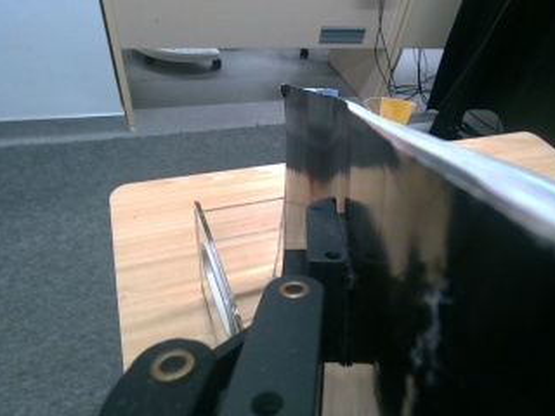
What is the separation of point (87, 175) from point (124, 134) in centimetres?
26.1

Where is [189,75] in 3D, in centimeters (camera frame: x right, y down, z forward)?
(-43.6, -66.8, 193.1)

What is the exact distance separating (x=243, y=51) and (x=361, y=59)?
0.705 meters

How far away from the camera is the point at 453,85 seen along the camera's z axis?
1.586 m

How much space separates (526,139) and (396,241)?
2.669 ft

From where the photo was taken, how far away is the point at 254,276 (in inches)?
16.80

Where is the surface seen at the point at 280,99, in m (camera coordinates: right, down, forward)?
(0.016, -0.535, 1.865)

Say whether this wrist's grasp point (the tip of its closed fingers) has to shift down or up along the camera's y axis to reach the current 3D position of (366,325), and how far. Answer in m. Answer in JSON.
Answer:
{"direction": "down", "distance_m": 0.019}

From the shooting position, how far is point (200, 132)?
5.266 ft

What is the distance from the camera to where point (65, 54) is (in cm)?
133.2

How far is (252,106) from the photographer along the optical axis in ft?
5.890

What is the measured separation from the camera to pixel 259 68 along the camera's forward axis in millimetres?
2077

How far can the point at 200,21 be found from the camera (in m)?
1.394

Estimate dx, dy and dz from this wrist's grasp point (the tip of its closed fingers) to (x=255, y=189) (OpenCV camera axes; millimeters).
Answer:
(-48, -33, 415)

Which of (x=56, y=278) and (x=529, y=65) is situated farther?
(x=529, y=65)

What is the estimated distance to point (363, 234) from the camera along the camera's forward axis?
0.284 feet

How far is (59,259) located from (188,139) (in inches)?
26.23

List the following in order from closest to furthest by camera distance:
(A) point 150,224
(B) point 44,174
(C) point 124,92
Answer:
(A) point 150,224 → (B) point 44,174 → (C) point 124,92

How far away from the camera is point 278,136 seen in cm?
164.6

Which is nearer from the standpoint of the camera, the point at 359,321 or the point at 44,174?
the point at 359,321

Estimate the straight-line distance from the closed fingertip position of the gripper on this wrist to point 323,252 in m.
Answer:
0.029

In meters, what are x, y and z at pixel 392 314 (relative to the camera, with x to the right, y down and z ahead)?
(0.022, 0.021, 0.071)

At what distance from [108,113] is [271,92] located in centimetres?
76.5

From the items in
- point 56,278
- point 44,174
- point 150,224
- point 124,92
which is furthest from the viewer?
point 124,92

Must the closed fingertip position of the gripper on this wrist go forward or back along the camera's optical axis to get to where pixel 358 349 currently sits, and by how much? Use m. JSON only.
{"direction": "back", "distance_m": 0.028}

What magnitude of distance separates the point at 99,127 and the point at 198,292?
1.346 metres

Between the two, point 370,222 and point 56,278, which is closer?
point 370,222
